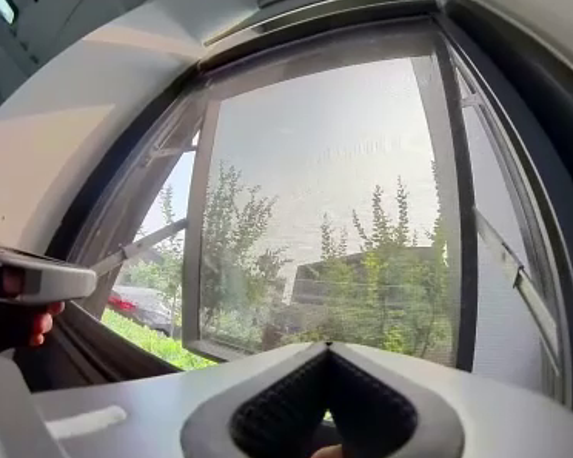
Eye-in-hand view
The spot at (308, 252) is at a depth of 51.6 centimeters.
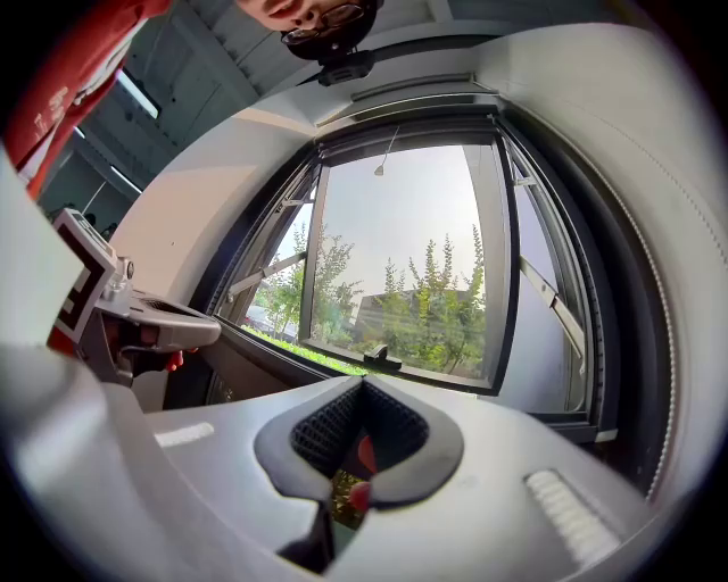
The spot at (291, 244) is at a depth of 59.6 centimeters.
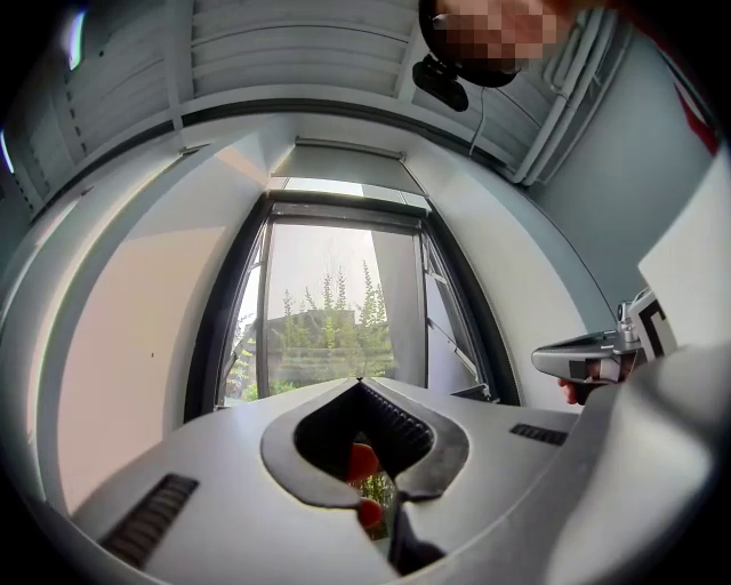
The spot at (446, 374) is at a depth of 62.7 centimeters.
